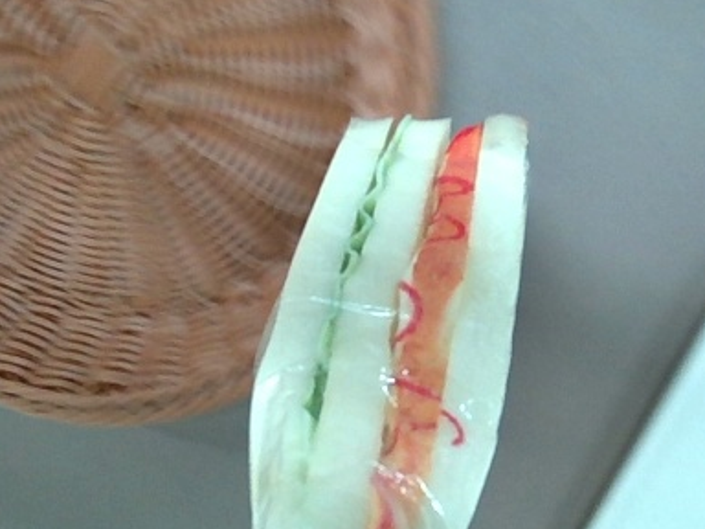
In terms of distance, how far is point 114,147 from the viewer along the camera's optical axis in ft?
1.096

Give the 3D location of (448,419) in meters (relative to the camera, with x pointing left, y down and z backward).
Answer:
(-0.019, 0.031, -0.139)

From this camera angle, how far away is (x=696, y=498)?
12.98 inches

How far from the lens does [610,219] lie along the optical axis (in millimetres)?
314

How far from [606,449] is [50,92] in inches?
12.04

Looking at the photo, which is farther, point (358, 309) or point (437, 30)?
point (437, 30)

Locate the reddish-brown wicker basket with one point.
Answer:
(44,144)

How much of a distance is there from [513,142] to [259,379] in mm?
91

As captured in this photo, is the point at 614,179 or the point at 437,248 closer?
the point at 437,248

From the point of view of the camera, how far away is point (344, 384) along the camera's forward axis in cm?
14.3

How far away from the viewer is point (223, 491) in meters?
0.377

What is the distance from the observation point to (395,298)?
0.155 meters

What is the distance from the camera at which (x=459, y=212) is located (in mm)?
171

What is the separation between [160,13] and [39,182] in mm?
96

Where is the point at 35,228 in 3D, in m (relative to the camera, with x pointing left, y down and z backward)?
(0.147, -0.016, -0.348)

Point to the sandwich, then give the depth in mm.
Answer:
(395, 419), 137 mm

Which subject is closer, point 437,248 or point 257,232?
point 437,248

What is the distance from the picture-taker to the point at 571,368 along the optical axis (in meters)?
0.330

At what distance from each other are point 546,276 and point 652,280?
4.8cm
